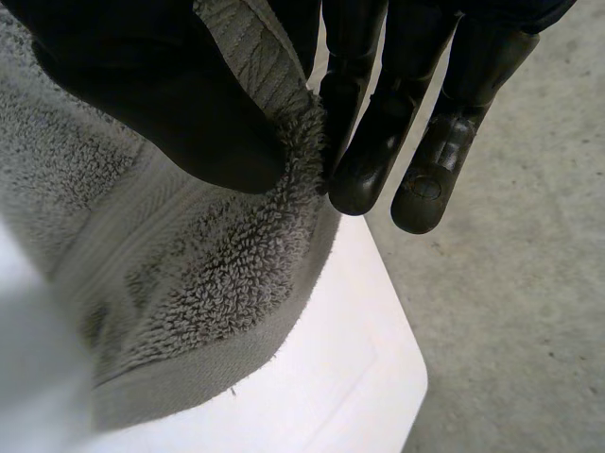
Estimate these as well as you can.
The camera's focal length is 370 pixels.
(1) Can you tell how far the spot at pixel x=602, y=110 is from the camera? A rough figure will do.
Solution: roughly 21 inches
(2) Can you tell how far the spot at pixel x=558, y=95 is from the camera? A rough figure will do.
Solution: roughly 22 inches
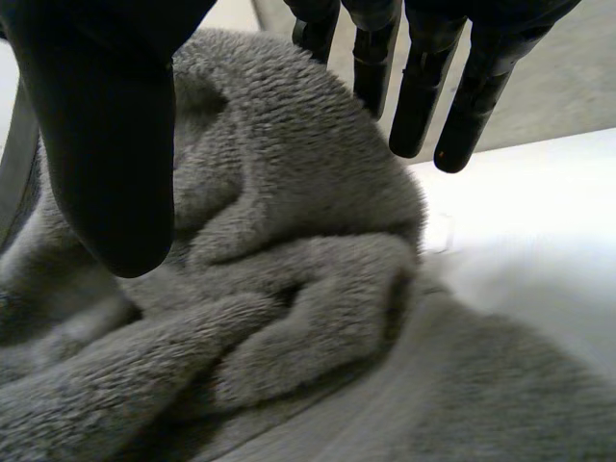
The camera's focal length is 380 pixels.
(3) Can you tell how far the spot at pixel x=434, y=131 is from the camera? A rough figure will do.
Solution: roughly 24 inches
(4) Can you tell how far the spot at pixel x=484, y=202 is from the camera? A rough figure will do.
Solution: roughly 17 inches
